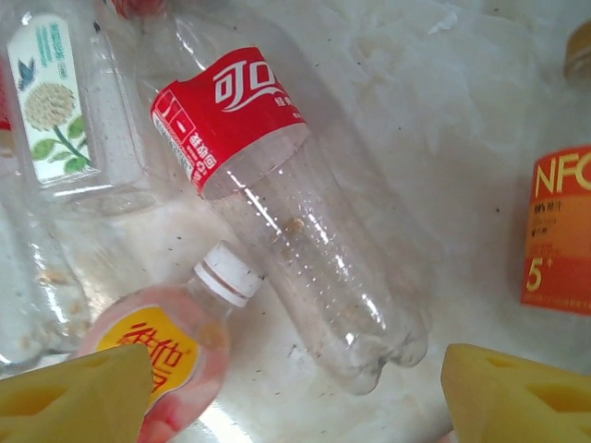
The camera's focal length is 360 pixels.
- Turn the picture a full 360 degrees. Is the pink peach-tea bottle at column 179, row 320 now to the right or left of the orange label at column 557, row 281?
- Left
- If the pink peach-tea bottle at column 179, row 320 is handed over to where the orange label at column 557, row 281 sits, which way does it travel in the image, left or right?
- Right
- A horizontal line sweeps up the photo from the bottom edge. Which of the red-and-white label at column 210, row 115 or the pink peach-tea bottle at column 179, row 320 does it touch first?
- The pink peach-tea bottle
